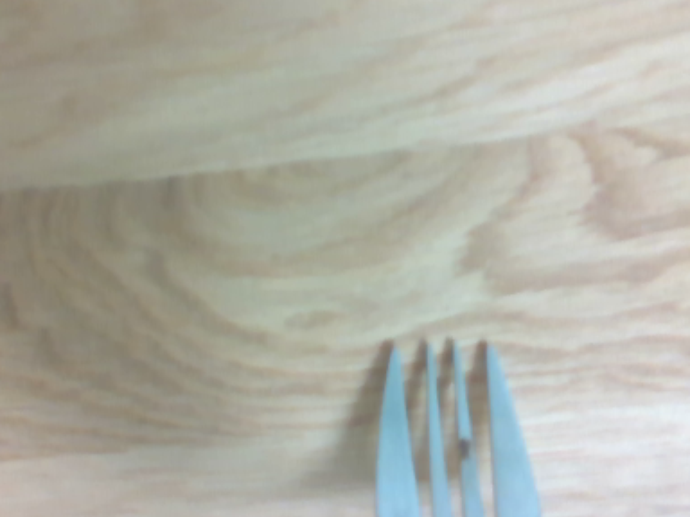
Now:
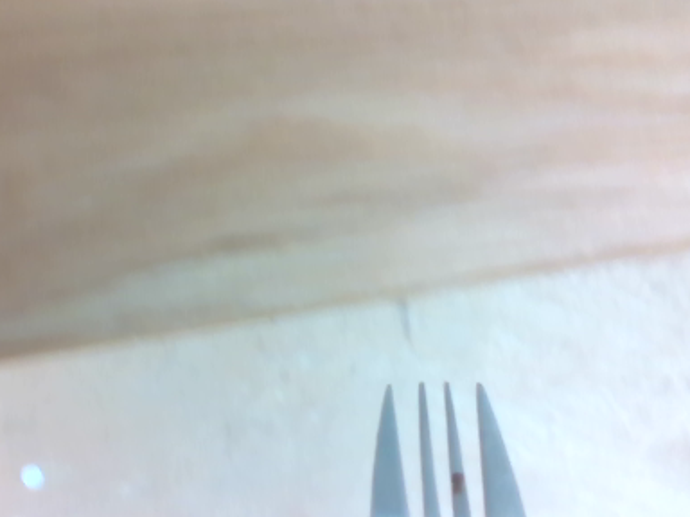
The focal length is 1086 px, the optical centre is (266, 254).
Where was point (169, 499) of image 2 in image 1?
out of view
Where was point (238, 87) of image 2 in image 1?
out of view
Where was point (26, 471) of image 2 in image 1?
out of view
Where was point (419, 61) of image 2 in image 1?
out of view
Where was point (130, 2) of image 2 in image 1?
out of view
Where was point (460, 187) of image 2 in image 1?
out of view
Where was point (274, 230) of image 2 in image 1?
out of view
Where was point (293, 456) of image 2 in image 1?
out of view
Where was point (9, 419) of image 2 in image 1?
out of view
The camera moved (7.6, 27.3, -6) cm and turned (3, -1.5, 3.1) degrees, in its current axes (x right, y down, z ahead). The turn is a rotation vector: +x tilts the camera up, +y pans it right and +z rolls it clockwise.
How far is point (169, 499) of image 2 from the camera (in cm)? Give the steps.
Match in image 1: out of view, so can't triangulate
Depth by eye ~ 42.8 cm
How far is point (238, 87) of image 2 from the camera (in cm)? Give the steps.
Match in image 1: out of view, so can't triangulate
Depth by eye ~ 24.0 cm
